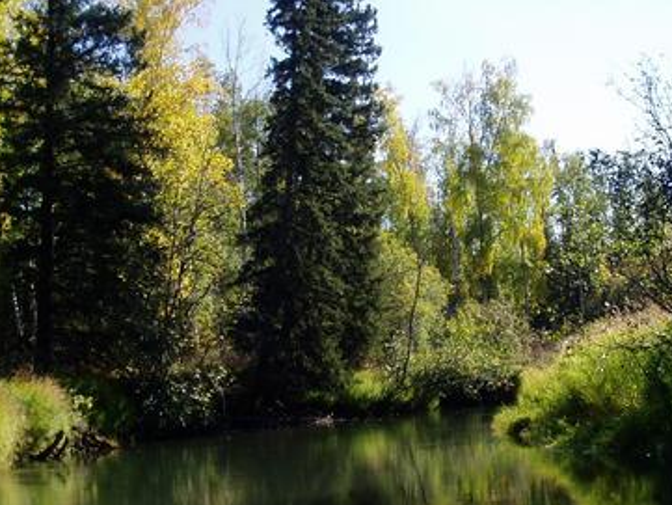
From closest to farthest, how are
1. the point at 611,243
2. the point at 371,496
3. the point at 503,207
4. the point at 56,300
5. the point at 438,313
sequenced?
the point at 371,496
the point at 611,243
the point at 56,300
the point at 438,313
the point at 503,207

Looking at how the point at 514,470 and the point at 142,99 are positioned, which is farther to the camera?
the point at 142,99

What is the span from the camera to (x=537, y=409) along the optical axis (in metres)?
17.8

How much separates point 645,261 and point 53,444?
42.3ft

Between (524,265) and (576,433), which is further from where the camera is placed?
(524,265)

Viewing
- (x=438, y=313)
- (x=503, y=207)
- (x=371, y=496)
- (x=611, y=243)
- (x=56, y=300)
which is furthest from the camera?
(x=503, y=207)

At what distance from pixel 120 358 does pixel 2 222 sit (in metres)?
4.95

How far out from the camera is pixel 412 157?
45401 millimetres

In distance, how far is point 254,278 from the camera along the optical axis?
29.4m

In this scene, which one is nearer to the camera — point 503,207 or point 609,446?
point 609,446

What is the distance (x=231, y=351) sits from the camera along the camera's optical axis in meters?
30.5

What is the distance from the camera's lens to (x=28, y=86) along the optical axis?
26.7m

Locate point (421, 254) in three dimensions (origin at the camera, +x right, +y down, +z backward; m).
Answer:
(3.97, 0.09, -46.59)

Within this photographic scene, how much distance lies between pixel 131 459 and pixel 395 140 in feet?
83.0

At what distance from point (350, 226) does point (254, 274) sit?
476cm

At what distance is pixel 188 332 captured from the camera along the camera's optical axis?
2880cm

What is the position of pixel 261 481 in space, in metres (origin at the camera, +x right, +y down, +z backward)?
(-1.08, 3.36, -14.91)

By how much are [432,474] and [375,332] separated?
58.9 feet

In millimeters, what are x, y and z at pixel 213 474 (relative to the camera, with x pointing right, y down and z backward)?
(-2013, 3652, -16805)

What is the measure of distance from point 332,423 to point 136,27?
13484 mm

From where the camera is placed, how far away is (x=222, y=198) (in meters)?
29.5

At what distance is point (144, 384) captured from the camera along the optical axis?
27048 mm

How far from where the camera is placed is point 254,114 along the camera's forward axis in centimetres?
4514
